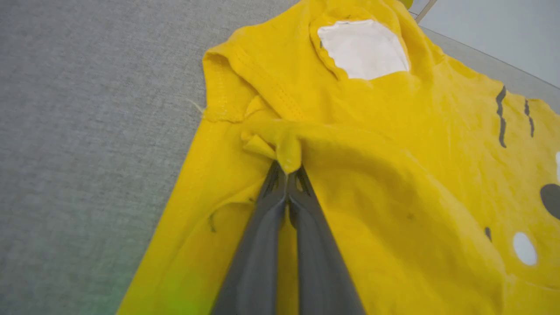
[INFO] the surface at (93,286) distance from viewpoint: 7 centimeters
[INFO] the surface at (339,36) distance from viewpoint: 15 centimeters
[INFO] the surface at (192,293) distance from viewpoint: 7 centimeters
[INFO] the surface at (58,227) distance from viewpoint: 7 centimeters
[INFO] the surface at (377,59) distance from viewpoint: 14 centimeters
[INFO] the surface at (178,71) distance from viewpoint: 11 centimeters
